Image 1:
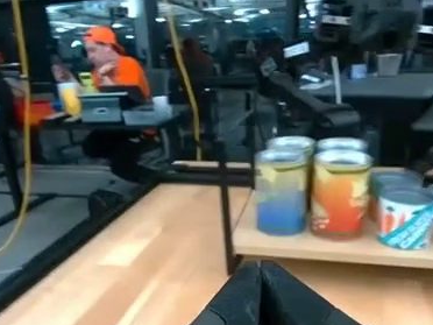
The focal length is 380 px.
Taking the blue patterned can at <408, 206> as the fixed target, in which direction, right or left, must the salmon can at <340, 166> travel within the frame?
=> right
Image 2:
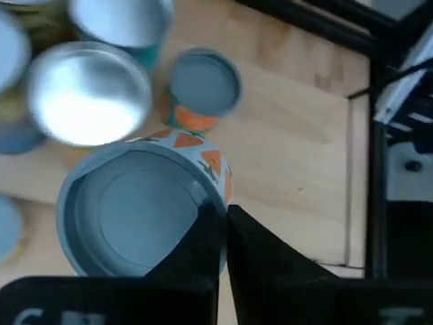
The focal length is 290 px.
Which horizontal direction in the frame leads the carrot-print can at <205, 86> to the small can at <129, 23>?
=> left
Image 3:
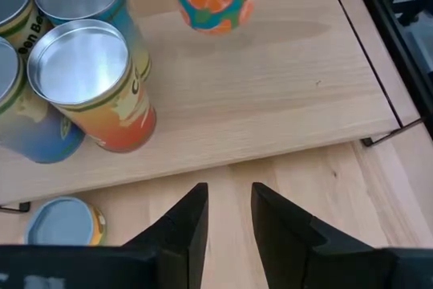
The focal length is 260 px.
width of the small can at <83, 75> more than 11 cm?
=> No
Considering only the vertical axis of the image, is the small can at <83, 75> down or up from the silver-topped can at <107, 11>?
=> down
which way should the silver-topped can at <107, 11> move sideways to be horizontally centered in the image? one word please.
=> right
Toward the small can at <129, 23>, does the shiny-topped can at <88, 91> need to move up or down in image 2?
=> up
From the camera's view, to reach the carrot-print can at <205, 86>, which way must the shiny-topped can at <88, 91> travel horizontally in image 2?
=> right
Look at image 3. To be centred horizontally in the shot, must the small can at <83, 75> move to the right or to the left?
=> right
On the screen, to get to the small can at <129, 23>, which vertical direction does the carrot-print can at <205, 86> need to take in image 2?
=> up
